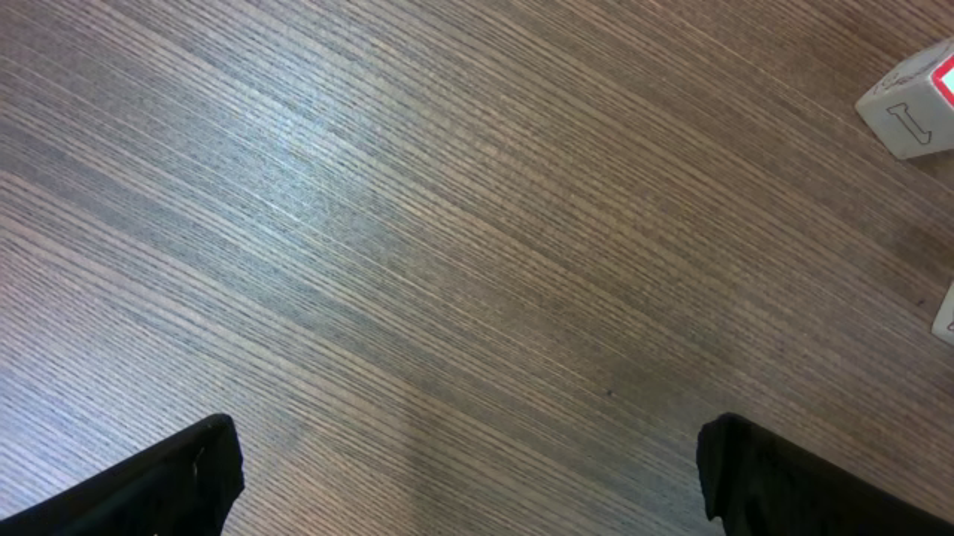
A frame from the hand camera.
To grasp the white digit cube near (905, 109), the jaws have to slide right.
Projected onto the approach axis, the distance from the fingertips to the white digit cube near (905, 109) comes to 11 centimeters.
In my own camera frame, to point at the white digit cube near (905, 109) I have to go up.
